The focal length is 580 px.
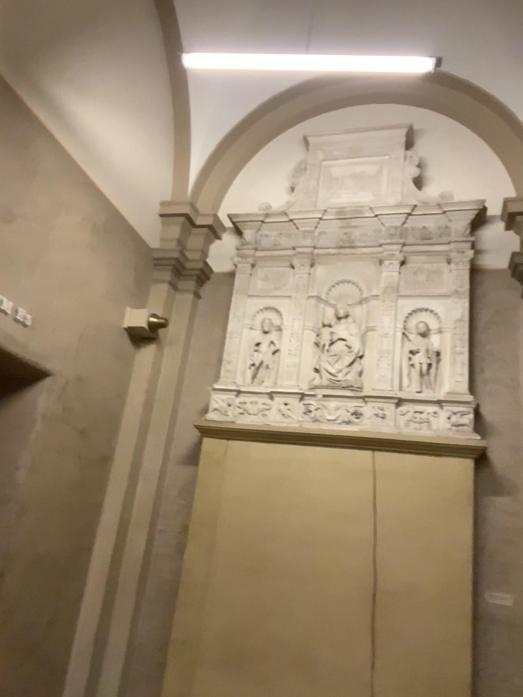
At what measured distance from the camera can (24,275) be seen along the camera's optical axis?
377 cm

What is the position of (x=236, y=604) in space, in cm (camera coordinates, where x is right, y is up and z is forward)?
(-19, -192, 430)

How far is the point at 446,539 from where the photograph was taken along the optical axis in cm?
409

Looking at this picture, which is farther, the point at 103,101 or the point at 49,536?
the point at 103,101

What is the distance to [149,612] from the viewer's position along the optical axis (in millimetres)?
4527

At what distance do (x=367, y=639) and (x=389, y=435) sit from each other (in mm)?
1429

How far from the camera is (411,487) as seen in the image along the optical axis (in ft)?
14.0

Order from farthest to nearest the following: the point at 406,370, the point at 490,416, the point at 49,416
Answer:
the point at 406,370, the point at 490,416, the point at 49,416

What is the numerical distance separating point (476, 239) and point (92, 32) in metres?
3.46

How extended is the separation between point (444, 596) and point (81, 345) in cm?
317

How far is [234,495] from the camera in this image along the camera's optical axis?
461 centimetres

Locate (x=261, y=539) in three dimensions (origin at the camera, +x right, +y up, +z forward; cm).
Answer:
(-1, -148, 443)

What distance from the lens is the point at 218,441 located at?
4.79 meters

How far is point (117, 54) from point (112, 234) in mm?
1489

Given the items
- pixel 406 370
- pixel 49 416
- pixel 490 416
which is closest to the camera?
pixel 49 416

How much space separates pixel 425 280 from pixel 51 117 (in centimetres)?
318

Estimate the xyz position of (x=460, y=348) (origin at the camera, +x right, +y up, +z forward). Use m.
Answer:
(1.60, -0.02, 4.67)

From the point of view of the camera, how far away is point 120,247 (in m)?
4.88

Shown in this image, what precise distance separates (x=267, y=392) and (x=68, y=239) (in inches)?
78.4

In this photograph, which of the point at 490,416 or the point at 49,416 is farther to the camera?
the point at 490,416

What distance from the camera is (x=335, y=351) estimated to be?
16.0 feet

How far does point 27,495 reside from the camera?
154 inches
